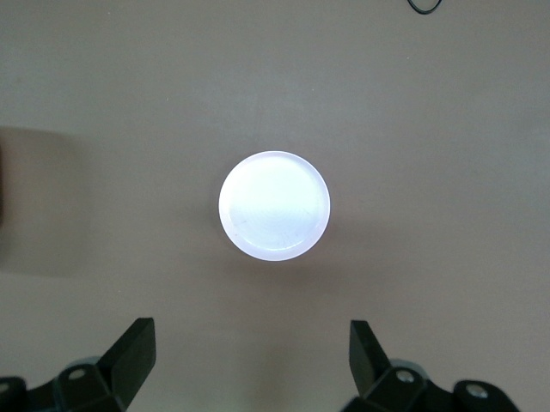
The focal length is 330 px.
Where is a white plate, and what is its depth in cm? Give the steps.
Location: (272, 207)
Opposite edges: (218, 206), (330, 206)
Apparent size = 330 - 218 = 112 px
Actual size ~ 18.6 cm
Depth = focal length * actual size / apparent size = 330 * 18.6 / 112 = 54.8 cm
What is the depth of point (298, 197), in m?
0.56
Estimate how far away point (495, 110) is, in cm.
53.7
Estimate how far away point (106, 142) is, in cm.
55.8
